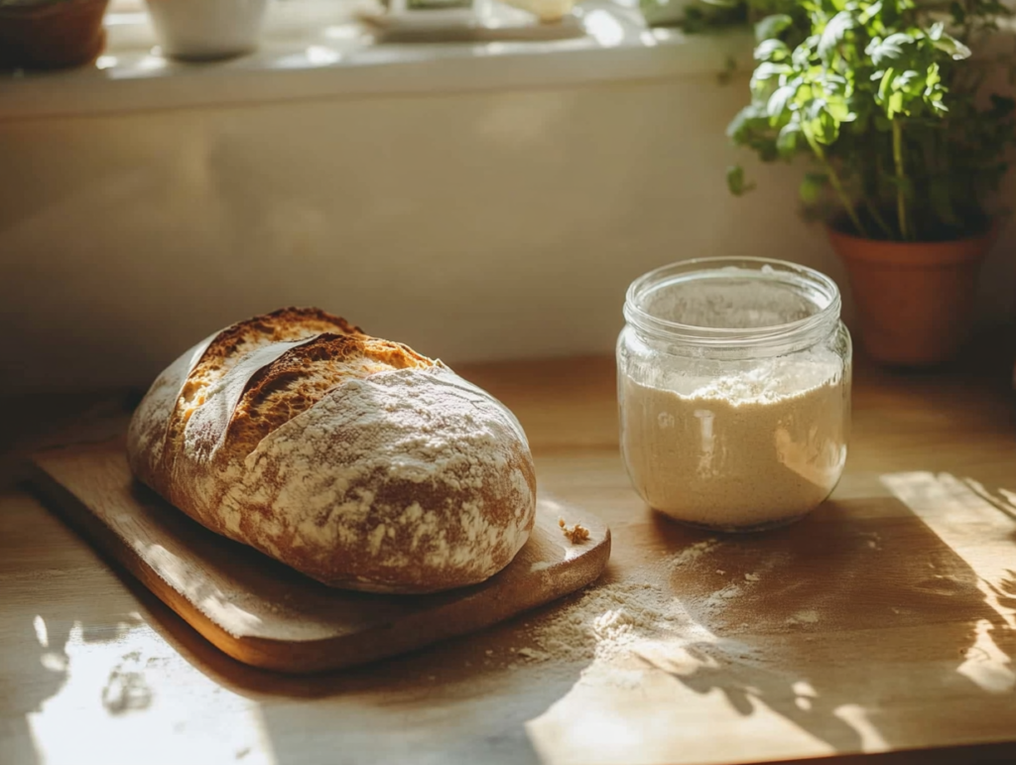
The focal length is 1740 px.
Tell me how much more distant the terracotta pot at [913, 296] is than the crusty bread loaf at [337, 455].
26.3 centimeters.
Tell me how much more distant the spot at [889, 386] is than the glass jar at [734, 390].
23.2 centimeters.
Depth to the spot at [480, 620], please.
91.9 centimeters.
